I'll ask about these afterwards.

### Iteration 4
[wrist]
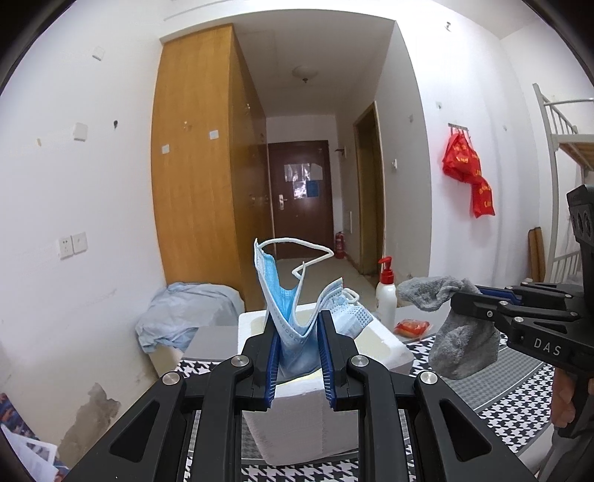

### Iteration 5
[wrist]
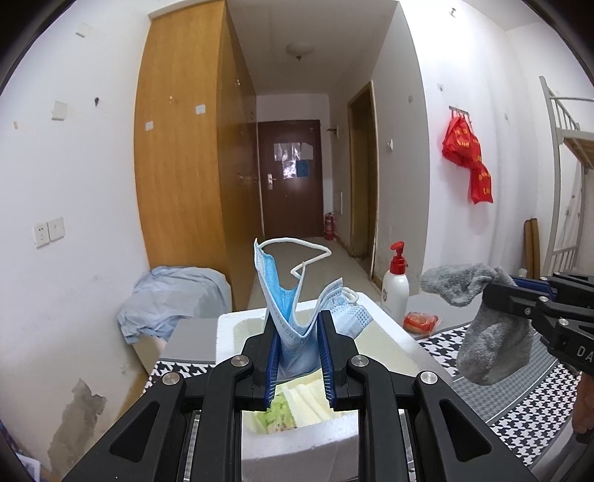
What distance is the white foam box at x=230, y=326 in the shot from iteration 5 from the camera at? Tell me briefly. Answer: About 0.23 m.
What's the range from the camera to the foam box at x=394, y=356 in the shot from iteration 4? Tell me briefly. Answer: Maybe 0.21 m.
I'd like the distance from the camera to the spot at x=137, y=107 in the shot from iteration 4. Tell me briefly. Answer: Roughly 0.95 m.
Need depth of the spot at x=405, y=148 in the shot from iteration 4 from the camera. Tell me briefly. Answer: 1.47 m, roughly.
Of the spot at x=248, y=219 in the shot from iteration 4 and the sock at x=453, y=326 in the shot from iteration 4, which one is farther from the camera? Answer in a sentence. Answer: The farther one is the spot at x=248, y=219 in the shot from iteration 4.
